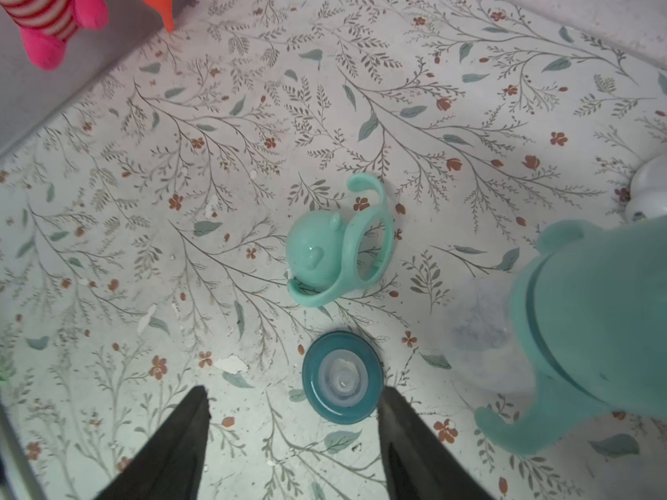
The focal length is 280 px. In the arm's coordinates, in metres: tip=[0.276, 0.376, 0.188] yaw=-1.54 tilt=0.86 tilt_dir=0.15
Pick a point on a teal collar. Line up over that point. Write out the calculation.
Teal collar: at (341, 376)
Spot straight below the gripper: (319, 384)
Error right in the image ~ 0.017 m
Error up in the image ~ 0.006 m
Image right, in the arm's axes = (cos(yaw), sin(yaw)) = (cos(-1.54), sin(-1.54)) = (0.031, -1.000)
Image up, in the arm's axes = (-sin(yaw), cos(yaw)) = (1.000, 0.031)
Move = error right * image right + error up * image up = 0.017 * (0.031, -1.000) + 0.006 * (1.000, 0.031) = (0.007, -0.017) m
New position = tip + move = (0.276, 0.376) + (0.007, -0.017) = (0.283, 0.359) m
Distance to move = sqrt(0.007**2 + (-0.017)**2) = 0.018 m
Lined up already (within 0.02 m)? 0.018 < 0.02, so yes
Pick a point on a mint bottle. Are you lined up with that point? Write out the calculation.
Mint bottle: at (610, 329)
Spot straight below the gripper: (319, 384)
Error right in the image ~ 0.112 m
Error up in the image ~ 0.024 m
Image right, in the arm's axes = (cos(yaw), sin(yaw)) = (cos(-1.54), sin(-1.54)) = (0.031, -1.000)
Image up, in the arm's axes = (-sin(yaw), cos(yaw)) = (1.000, 0.031)
Move = error right * image right + error up * image up = 0.112 * (0.031, -1.000) + 0.024 * (1.000, 0.031) = (0.027, -0.111) m
New position = tip + move = (0.276, 0.376) + (0.027, -0.111) = (0.303, 0.265) m
Distance to move = sqrt(0.027**2 + (-0.111)**2) = 0.114 m
Lined up (within 0.02 m)? 0.114 >= 0.02, so no
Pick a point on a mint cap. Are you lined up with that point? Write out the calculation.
Mint cap: at (312, 255)
Spot straight below the gripper: (319, 384)
Error right in the image ~ -0.002 m
Error up in the image ~ 0.094 m
Image right, in the arm's axes = (cos(yaw), sin(yaw)) = (cos(-1.54), sin(-1.54)) = (0.031, -1.000)
Image up, in the arm's axes = (-sin(yaw), cos(yaw)) = (1.000, 0.031)
Move = error right * image right + error up * image up = -0.002 * (0.031, -1.000) + 0.094 * (1.000, 0.031) = (0.094, 0.005) m
New position = tip + move = (0.276, 0.376) + (0.094, 0.005) = (0.370, 0.381) m
Distance to move = sqrt(0.094**2 + 0.005**2) = 0.094 m
Lined up (within 0.02 m)? 0.094 >= 0.02, so no
